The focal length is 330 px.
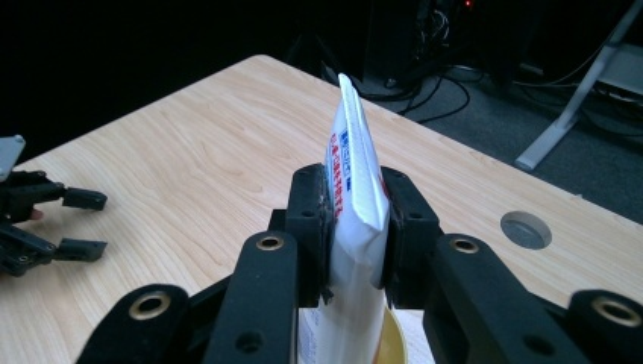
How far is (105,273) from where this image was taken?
334mm

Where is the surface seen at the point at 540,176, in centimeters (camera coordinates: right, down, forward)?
(86.4, -2.0, 128.7)

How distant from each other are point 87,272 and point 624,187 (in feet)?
5.436

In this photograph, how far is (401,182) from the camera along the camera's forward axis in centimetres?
9.6

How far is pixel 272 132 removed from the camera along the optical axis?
1.577 feet

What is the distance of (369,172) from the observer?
87mm

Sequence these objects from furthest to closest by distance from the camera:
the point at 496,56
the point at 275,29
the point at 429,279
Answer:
the point at 496,56 > the point at 275,29 > the point at 429,279

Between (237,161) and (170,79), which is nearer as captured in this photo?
(237,161)

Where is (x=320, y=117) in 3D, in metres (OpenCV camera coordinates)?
(0.000, -0.097, 0.501)

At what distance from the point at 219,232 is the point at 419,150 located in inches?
10.75

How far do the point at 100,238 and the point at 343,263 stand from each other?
382 mm

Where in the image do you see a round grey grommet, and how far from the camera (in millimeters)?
(525, 228), 360 millimeters

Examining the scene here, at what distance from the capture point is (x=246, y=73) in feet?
1.979

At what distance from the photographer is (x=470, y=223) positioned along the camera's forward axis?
0.356 m

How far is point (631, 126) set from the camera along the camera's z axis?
147.2cm

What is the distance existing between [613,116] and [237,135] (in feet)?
6.019

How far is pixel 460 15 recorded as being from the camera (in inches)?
65.54

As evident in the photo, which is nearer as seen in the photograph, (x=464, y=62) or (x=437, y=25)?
(x=437, y=25)
